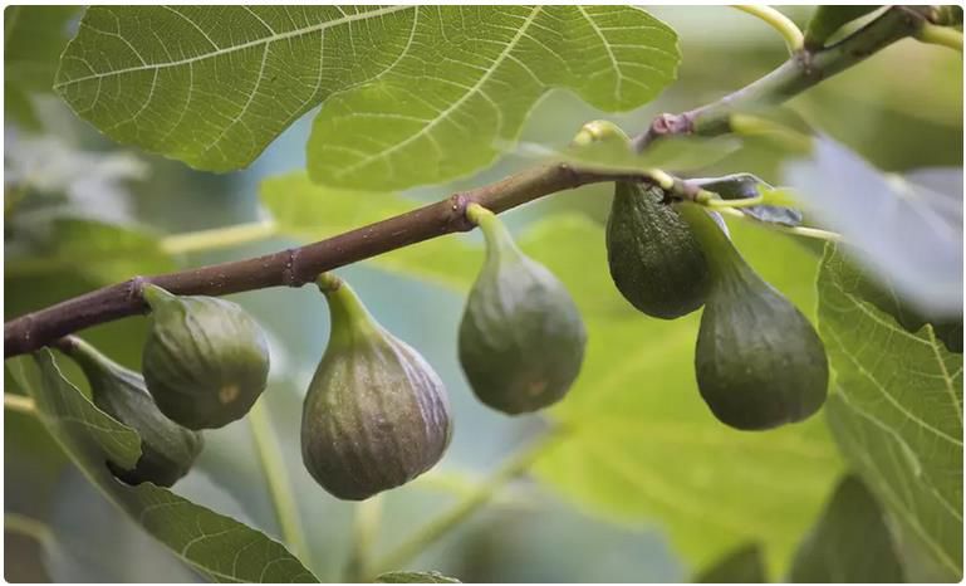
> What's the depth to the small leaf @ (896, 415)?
54.4 centimeters
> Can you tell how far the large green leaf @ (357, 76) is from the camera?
49.8 centimeters
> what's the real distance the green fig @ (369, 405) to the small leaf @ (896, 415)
17.2 centimeters
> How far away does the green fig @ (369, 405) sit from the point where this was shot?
45.9 centimeters
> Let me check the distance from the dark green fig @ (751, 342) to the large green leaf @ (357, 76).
13.1 centimeters
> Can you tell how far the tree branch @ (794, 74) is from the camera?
46.8 centimeters
